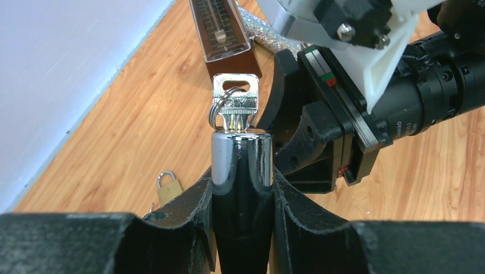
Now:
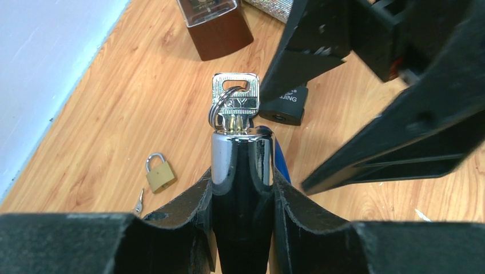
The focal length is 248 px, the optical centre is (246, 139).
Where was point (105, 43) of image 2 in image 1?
[125, 66]
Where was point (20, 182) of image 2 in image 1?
[34, 189]
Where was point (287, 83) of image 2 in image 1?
moved
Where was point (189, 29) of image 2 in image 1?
[206, 63]
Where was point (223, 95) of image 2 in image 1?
moved
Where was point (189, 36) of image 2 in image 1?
[204, 68]
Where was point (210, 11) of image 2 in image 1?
[226, 50]
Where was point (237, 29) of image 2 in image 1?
[248, 67]
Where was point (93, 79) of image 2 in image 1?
[112, 97]
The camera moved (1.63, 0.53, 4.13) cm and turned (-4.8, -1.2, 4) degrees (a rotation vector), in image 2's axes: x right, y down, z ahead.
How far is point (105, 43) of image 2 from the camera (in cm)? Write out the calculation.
Match in image 1: (125, 66)
Lens distortion: small
Corrected for the turn = (125, 66) rotated by (4.8, 1.2, -4) degrees = (123, 52)
Shift in x = 123 − 105 = 18 px
Pixels from centre = 123 − 246 = -123 px
Depth = (focal length × move right − pixels from centre × move ahead) ÷ shift = (248 × 1.63 − (-123) × 4.13) ÷ 18 = (404.24 − (-507.99)) ÷ 18 = 912.23 ÷ 18 = 50.7 cm
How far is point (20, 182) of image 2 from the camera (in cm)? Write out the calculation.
Match in image 1: (34, 189)
Lens distortion: small
Corrected for the turn = (34, 189) rotated by (4.8, 1.2, -4) degrees = (49, 181)
Shift in x = 49 − 20 = 29 px
Pixels from centre = 49 − 246 = -197 px
Depth = (focal length × move right − pixels from centre × move ahead) ÷ shift = (248 × 1.63 − (-197) × 4.13) ÷ 29 = (404.24 − (-813.61)) ÷ 29 = 1217.85 ÷ 29 = 42.0 cm
